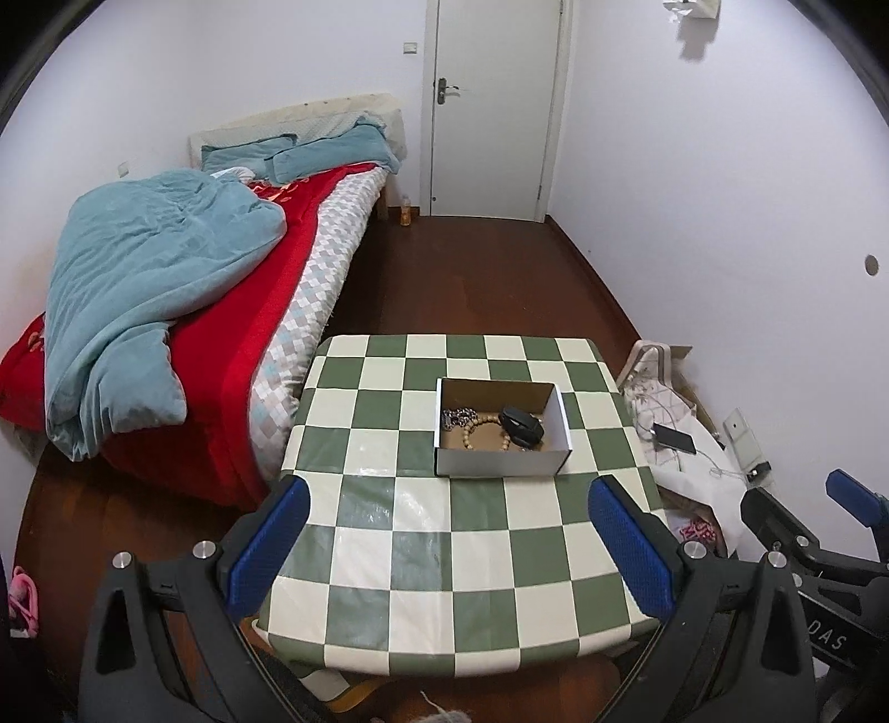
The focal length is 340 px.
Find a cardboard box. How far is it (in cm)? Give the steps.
Position in the image: (542, 400)
Endpoints: (501, 476), (505, 381)
Size in the image = sqrt((505 - 501)^2 + (476 - 381)^2) = 95 px
Physical size ≈ 13.8 cm
Depth = focal length * physical size / size in the image = 340 * 13.8 / 95 = 49.4 cm
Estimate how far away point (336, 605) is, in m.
0.321
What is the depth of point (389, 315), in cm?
141.9
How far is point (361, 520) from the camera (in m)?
0.402
